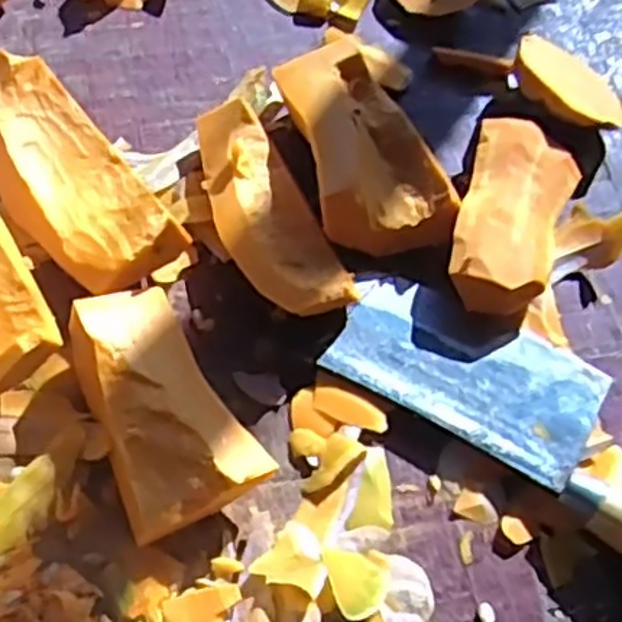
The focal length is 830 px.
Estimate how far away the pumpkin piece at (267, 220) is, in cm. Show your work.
Edge pixels: (203, 113), (320, 314)
Physical size: about 13.5 cm
Apparent size = sqrt((320 - 203)^2 + (314 - 113)^2) = 233 px
Distance = focal length * physical size / apparent size = 830 * 13.5 / 233 = 48.1 cm
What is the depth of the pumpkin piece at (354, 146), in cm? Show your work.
Edge pixels: (334, 41), (405, 252)
Physical size: about 13.6 cm
Apparent size = sqrt((405 - 334)^2 + (252 - 41)^2) = 223 px
Distance = focal length * physical size / apparent size = 830 * 13.6 / 223 = 50.6 cm
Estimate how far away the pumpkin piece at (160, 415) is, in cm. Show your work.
Edge pixels: (107, 294), (212, 513)
Physical size: about 12.4 cm
Apparent size = sqrt((212 - 107)^2 + (513 - 294)^2) = 243 px
Distance = focal length * physical size / apparent size = 830 * 12.4 / 243 = 42.4 cm
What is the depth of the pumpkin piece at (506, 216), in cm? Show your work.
Edge pixels: (533, 121), (481, 314)
Physical size: about 12.0 cm
Apparent size = sqrt((533 - 481)^2 + (314 - 121)^2) = 200 px
Distance = focal length * physical size / apparent size = 830 * 12.0 / 200 = 49.8 cm
